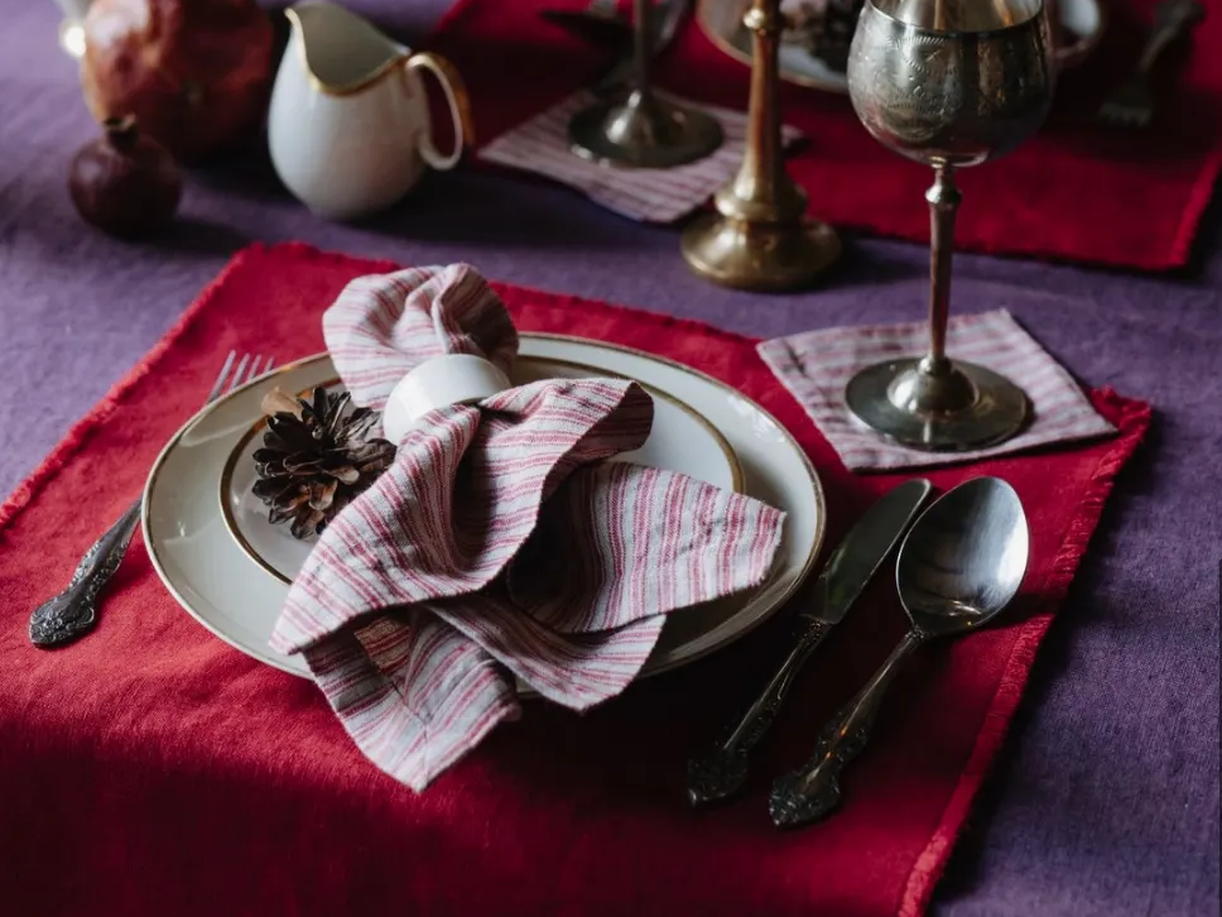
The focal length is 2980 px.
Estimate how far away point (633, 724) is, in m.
1.084
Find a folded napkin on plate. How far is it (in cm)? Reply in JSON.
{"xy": [498, 539], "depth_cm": 106.9}
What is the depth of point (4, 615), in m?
1.148
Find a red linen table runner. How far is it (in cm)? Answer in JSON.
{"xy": [462, 897], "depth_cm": 106.3}
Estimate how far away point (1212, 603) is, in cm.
114.2
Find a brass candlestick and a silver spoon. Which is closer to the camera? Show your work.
Brass candlestick: at (761, 179), depth ≈ 137.9 cm
Silver spoon: at (937, 606), depth ≈ 112.7 cm
Compare the depths: 112.7 < 137.9
Closer: silver spoon
